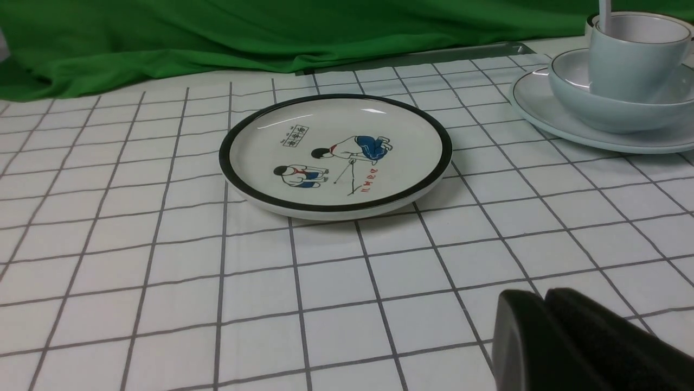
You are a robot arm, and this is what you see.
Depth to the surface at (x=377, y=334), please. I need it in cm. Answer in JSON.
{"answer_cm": 27.7}
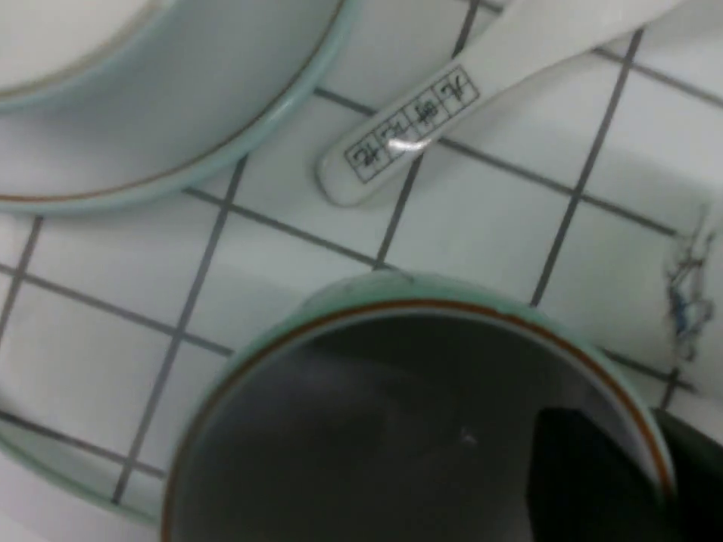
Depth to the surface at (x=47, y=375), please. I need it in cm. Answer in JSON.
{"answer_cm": 20.2}
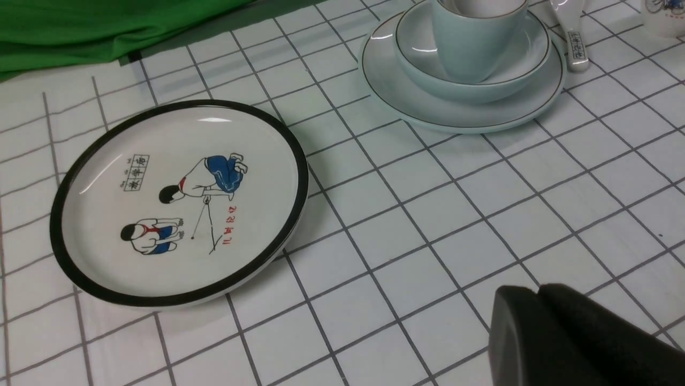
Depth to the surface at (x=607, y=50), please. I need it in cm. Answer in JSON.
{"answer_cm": 46.6}
